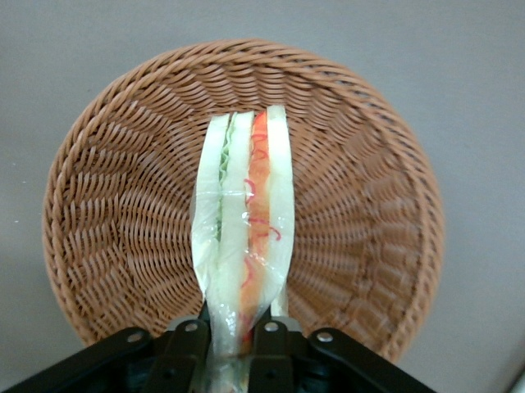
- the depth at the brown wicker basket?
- 10.7 inches
